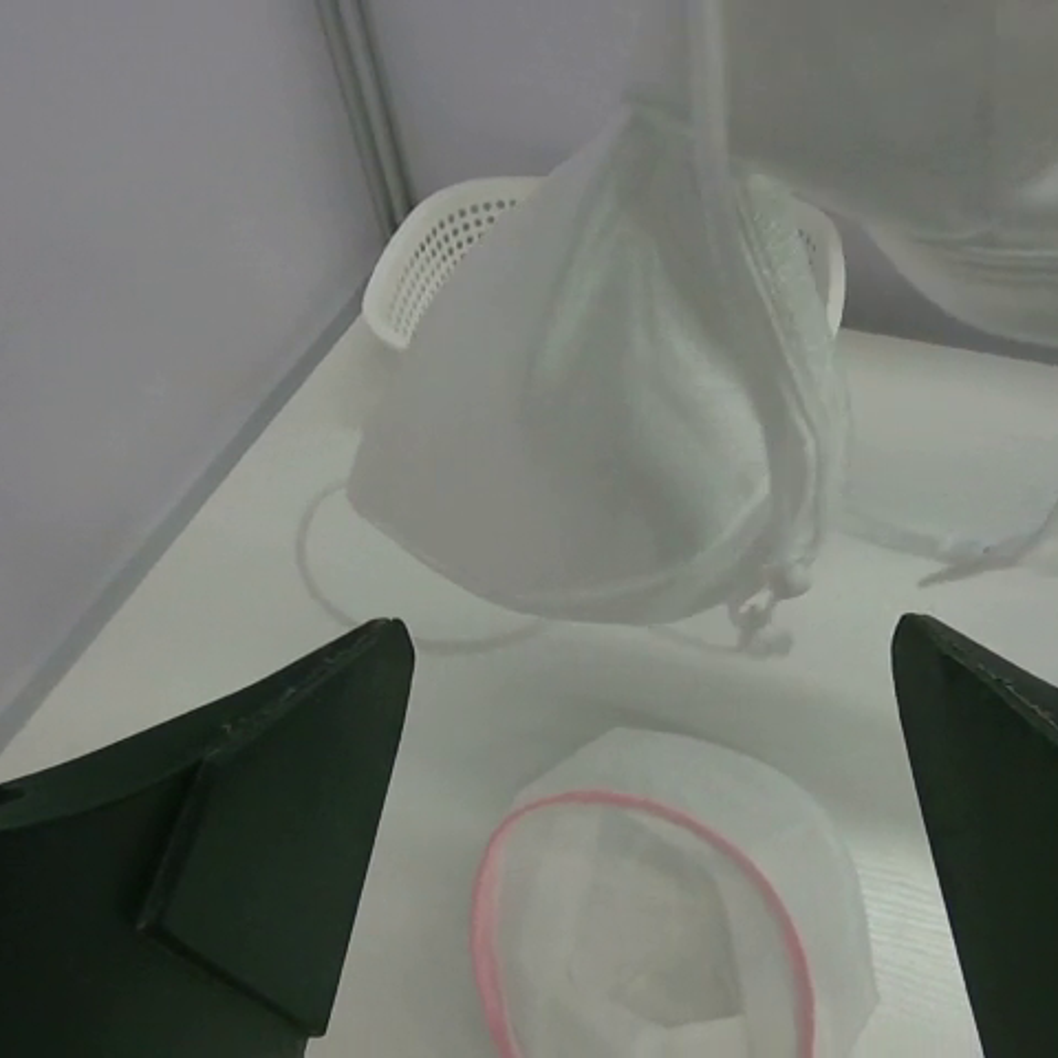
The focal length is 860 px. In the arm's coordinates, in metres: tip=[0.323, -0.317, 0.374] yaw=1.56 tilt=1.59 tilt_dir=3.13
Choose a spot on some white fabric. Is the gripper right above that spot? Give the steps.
White fabric: pixel (633, 937)
Going straight down, the gripper lands at: (706, 1049)
Offset right in the image ~ -0.036 m
Offset up in the image ~ 0.051 m
Image right, in the arm's axes = (cos(yaw), sin(yaw)) = (cos(1.56), sin(1.56)) = (0.011, 1.000)
Image up, in the arm's axes = (-sin(yaw), cos(yaw)) = (-1.000, 0.011)
Move = offset right * image right + offset up * image up = -0.036 * (0.011, 1.000) + 0.051 * (-1.000, 0.011) = (-0.051, -0.035) m
New position = tip + move = (0.323, -0.317) + (-0.051, -0.035) = (0.272, -0.352) m
Distance to move = sqrt((-0.051)**2 + (-0.035)**2) = 0.062 m
Lined up (within 0.02 m)? 0.062 >= 0.02, so no
